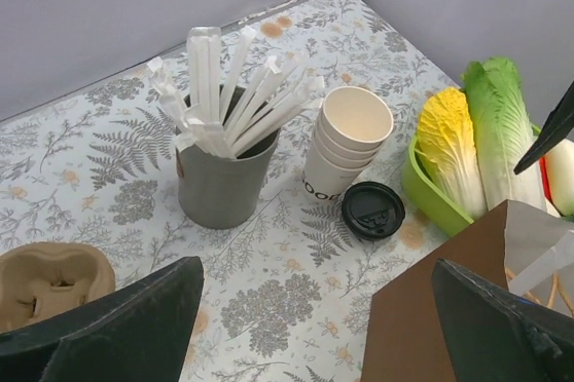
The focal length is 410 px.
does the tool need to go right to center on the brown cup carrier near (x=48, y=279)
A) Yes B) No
B
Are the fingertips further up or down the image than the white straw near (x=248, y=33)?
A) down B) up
A
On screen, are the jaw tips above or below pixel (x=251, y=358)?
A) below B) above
B
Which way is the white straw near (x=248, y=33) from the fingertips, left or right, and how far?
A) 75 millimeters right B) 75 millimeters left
B
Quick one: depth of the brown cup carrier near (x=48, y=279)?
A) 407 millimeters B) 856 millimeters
A
